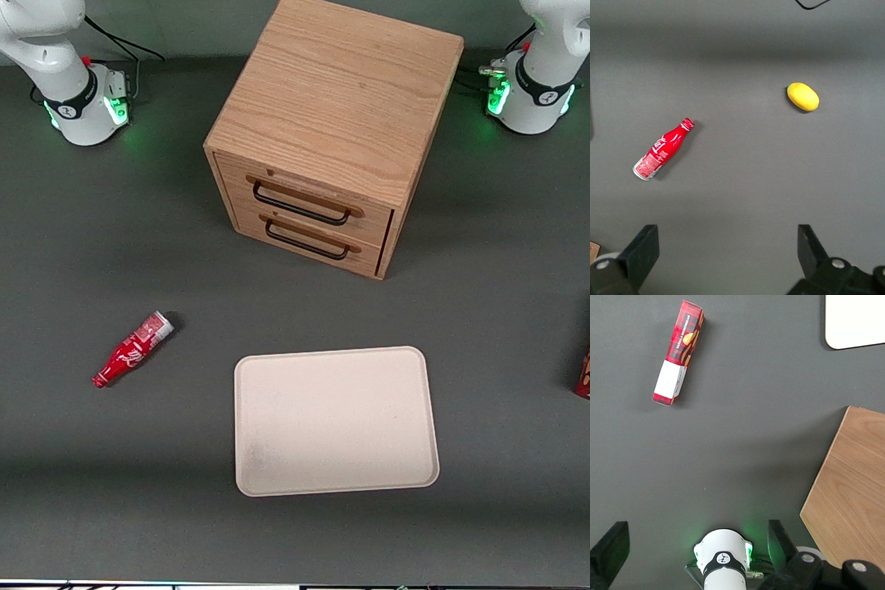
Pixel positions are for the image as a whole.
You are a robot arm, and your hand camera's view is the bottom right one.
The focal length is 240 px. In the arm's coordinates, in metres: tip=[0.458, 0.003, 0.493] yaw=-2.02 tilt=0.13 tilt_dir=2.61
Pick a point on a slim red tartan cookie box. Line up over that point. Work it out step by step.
Slim red tartan cookie box: at (677, 353)
Spot straight below the gripper: (711, 411)
Gap right in the picture ≈ -0.065 m
Gap up in the picture ≈ 0.136 m
Picture right, in the arm's axes = (cos(yaw), sin(yaw)) = (cos(-2.02), sin(-2.02)) = (-0.434, -0.901)
Picture up, in the arm's axes = (-sin(yaw), cos(yaw)) = (0.901, -0.434)
Move = gap right × picture right + gap up × picture up = -0.065 × (-0.434, -0.901) + 0.136 × (0.901, -0.434) = (0.151, 0.000) m
Target = tip + move = (0.458, 0.003) + (0.151, 0.000) = (0.609, 0.003) m
Length of the move = √(0.151² + 0.000²) = 0.151 m
Lined up to begin with (within 0.02 m)? 0.151 ≥ 0.02, so no
